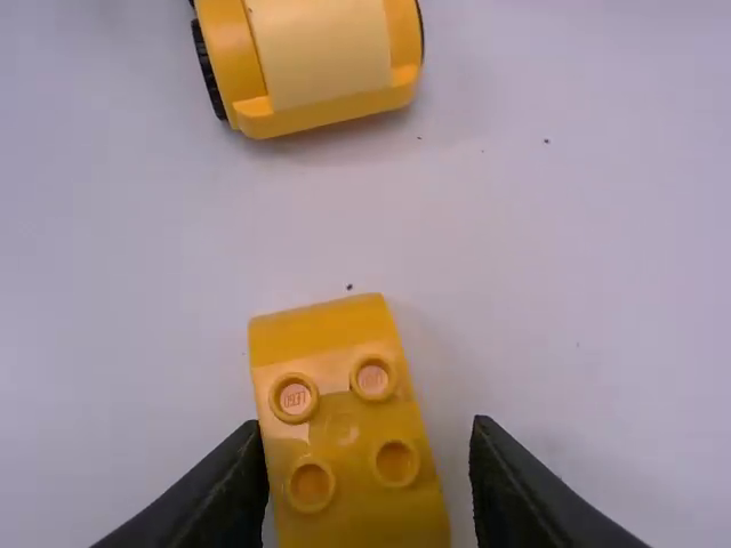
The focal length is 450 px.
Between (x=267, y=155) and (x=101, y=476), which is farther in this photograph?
(x=267, y=155)

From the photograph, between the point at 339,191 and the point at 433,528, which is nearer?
the point at 433,528

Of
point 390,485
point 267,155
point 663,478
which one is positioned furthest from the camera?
point 267,155

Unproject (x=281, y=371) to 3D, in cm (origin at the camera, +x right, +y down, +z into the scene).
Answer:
(-1.7, 1.8, 8.7)

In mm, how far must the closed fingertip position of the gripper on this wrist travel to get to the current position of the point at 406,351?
27

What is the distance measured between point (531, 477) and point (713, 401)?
7.9 cm

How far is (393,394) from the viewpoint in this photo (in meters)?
0.087

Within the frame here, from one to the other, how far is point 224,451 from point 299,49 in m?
0.090

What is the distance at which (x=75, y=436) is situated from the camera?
10.4 centimetres

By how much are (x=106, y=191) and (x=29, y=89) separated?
48 millimetres

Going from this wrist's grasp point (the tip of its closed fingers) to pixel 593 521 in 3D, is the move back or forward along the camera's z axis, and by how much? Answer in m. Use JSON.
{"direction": "back", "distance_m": 0.039}

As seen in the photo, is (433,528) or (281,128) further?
(281,128)

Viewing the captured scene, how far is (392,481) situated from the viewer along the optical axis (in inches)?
3.24

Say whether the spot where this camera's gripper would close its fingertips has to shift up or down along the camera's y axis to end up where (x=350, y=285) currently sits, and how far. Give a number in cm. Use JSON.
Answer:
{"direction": "up", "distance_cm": 3.3}

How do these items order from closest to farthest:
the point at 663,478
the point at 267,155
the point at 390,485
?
the point at 390,485 → the point at 663,478 → the point at 267,155

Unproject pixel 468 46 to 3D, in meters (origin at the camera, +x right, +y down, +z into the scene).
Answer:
(0.035, -0.080, 0.152)

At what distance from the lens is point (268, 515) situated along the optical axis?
0.324 feet

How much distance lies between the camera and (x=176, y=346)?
11.2 centimetres

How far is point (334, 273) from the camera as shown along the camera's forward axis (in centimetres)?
12.1

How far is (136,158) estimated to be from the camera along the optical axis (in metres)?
0.131

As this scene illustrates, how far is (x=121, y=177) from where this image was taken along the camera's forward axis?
129 mm

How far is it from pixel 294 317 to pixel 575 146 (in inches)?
4.10

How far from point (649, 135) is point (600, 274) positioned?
2.15 inches

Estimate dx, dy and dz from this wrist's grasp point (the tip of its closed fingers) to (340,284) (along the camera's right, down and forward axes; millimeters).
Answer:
(-8, -33, 25)

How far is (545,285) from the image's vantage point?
122 millimetres

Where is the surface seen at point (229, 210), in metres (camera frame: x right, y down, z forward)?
(-0.039, -0.019, 0.126)

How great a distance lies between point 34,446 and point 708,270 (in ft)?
0.592
